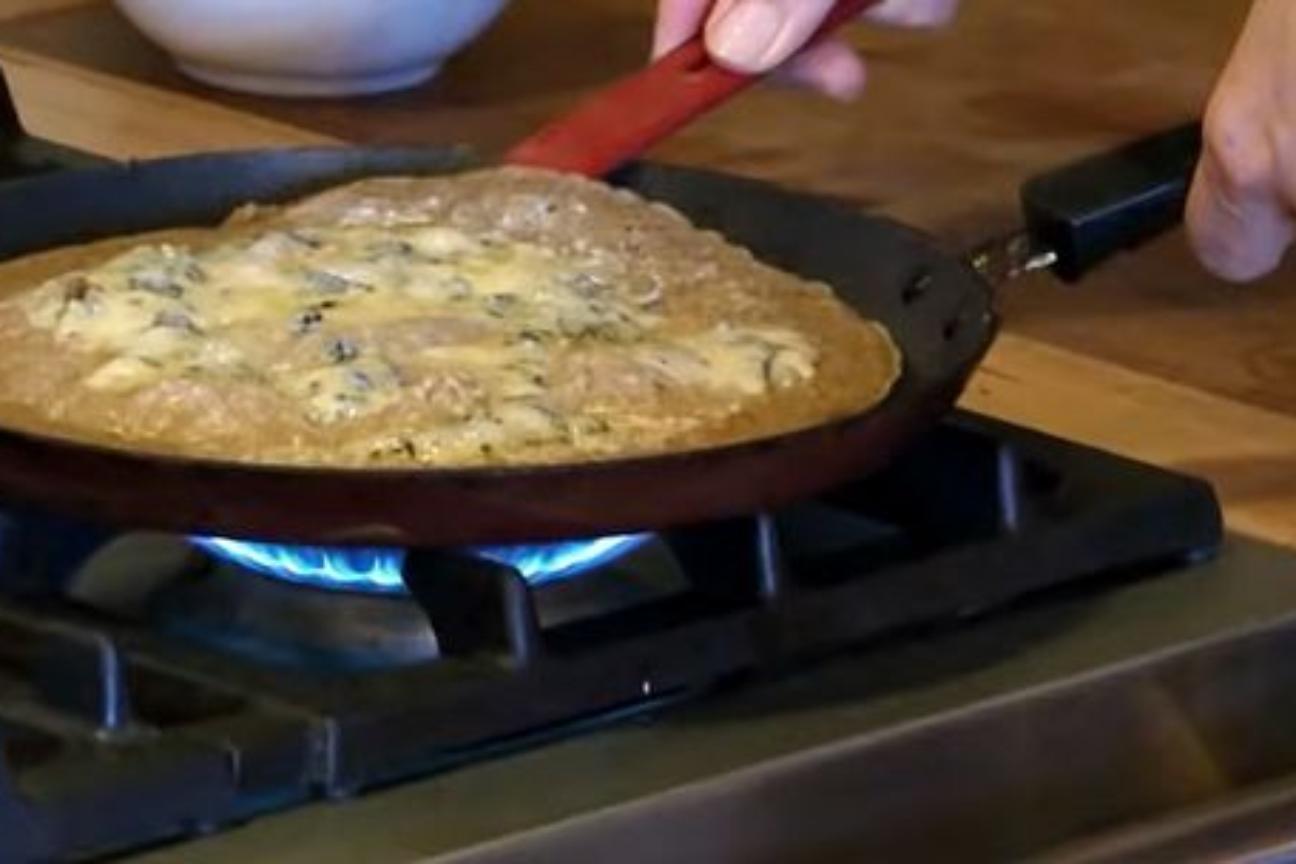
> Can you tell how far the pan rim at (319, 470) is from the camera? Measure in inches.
39.3 inches, roughly.
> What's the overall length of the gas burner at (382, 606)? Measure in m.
Roughly 0.108 meters.
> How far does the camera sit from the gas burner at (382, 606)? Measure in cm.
I'd say 106.8 centimeters.
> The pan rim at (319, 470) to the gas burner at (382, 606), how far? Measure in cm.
Approximately 7.6 centimeters.
